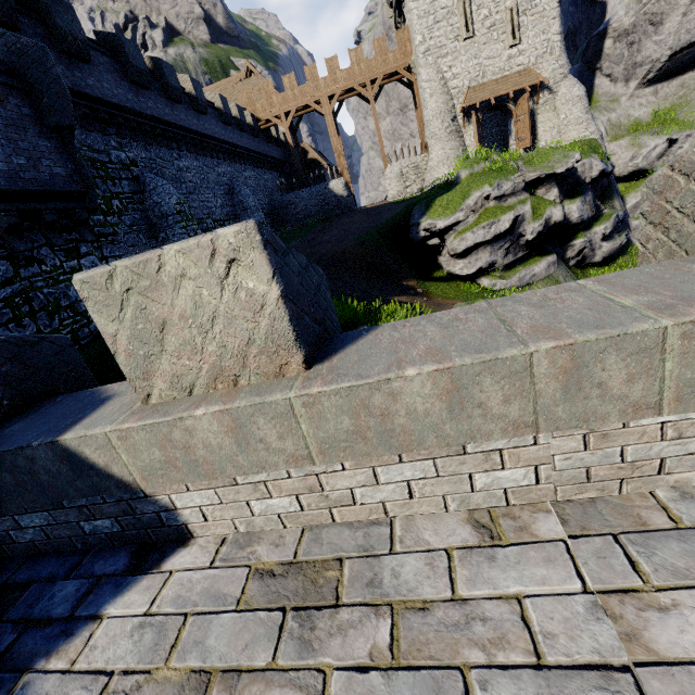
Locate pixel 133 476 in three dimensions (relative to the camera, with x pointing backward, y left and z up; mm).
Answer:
(-2477, 1529, -917)

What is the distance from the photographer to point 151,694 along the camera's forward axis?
5.85 ft

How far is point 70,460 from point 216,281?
174 cm

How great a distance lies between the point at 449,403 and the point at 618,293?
4.09 ft

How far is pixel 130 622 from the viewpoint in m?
2.16

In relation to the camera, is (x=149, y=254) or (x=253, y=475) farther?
(x=253, y=475)

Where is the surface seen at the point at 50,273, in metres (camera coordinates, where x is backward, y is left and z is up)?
(-8.82, 7.54, 1.89)

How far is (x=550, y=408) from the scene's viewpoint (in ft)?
6.19

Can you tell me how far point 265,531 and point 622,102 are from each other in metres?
41.3

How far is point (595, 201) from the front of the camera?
22.6 meters

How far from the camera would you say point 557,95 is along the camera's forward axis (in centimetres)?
2580

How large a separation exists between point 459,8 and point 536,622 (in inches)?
1384

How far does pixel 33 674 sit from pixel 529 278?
21.3 m

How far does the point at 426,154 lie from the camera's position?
3120 cm

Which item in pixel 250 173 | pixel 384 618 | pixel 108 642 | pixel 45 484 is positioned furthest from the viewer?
pixel 250 173

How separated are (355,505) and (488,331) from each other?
143 centimetres

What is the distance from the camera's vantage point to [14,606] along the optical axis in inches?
99.7

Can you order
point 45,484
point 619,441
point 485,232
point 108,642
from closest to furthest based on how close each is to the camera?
point 619,441
point 108,642
point 45,484
point 485,232

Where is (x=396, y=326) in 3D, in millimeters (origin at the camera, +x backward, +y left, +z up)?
(-2637, -375, 161)

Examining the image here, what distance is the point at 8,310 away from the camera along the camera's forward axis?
25.4 feet

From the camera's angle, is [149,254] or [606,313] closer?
[606,313]

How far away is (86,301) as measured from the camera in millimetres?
2275

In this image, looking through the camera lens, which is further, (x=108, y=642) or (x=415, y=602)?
(x=108, y=642)
